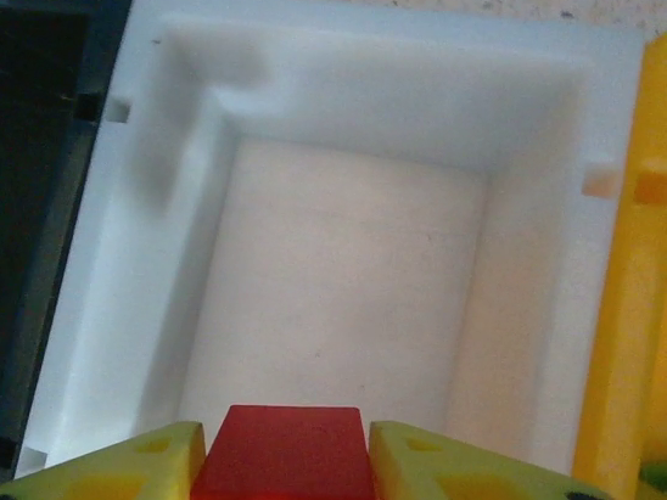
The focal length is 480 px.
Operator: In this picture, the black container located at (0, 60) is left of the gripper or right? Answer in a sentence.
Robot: Measured against the claw, the black container located at (0, 60) lies left.
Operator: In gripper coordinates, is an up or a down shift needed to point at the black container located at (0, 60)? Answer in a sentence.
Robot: For pointing at the black container located at (0, 60), the required vertical shift in the tool frame is up.
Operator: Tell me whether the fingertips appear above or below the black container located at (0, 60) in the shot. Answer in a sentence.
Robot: The fingertips appear below the black container located at (0, 60) in the shot.
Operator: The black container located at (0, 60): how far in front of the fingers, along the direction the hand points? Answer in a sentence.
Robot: The gripper's remaining advance to be level with the black container located at (0, 60) is 11.4 cm.
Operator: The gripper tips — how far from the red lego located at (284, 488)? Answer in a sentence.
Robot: The distance separating the red lego located at (284, 488) from the fingertips is 1.8 cm.
